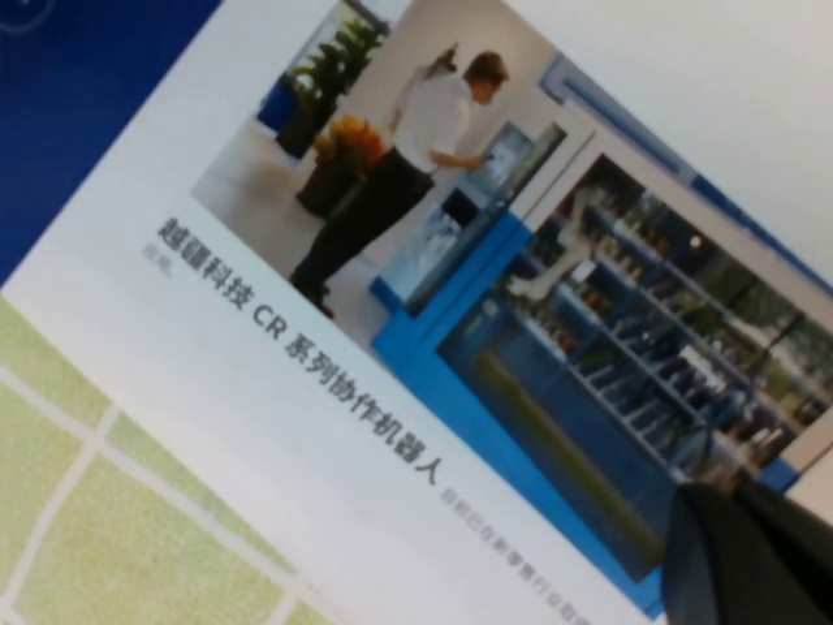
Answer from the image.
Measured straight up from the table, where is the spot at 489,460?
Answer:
0.0 centimetres
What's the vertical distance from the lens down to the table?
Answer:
13.2 centimetres
